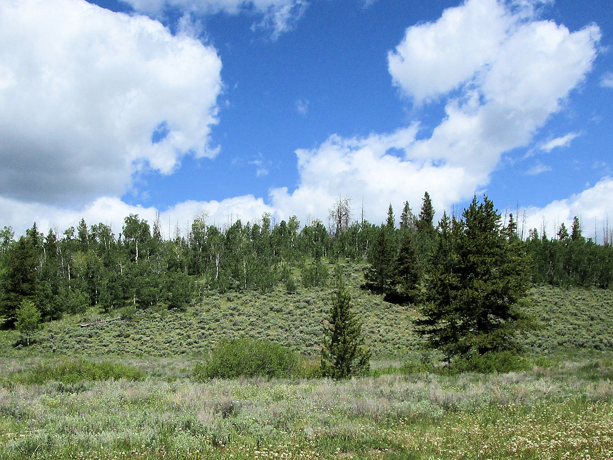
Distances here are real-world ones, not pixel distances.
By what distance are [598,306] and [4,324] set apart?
80.9 m

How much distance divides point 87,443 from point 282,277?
205ft

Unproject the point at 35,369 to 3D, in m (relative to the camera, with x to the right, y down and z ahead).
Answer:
(-14.45, 7.45, 23.93)

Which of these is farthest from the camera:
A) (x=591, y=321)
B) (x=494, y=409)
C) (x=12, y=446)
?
(x=591, y=321)

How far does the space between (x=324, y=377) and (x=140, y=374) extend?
9.25 metres

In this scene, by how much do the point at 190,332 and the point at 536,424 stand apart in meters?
46.5

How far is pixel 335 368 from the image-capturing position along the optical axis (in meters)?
21.8

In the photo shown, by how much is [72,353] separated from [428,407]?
45754 millimetres

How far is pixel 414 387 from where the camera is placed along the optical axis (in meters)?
15.5

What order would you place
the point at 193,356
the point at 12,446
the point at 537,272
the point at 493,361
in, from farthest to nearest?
the point at 537,272, the point at 193,356, the point at 493,361, the point at 12,446

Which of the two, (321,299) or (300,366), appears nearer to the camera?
(300,366)

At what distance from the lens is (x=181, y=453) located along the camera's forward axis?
813 centimetres

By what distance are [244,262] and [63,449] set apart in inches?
2665

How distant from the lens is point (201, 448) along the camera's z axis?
27.8 feet

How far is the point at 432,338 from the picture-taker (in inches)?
1036

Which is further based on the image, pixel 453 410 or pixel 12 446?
pixel 453 410

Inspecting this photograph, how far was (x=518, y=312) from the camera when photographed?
26328 mm

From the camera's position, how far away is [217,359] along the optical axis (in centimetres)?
2151

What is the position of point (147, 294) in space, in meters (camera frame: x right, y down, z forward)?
(-21.95, 8.90, 62.74)

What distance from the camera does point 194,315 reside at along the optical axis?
59.7 metres

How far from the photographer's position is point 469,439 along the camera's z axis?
9.37 m

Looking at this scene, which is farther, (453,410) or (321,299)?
(321,299)

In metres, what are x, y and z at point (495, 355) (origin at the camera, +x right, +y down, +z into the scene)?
(8.50, 5.76, 22.51)
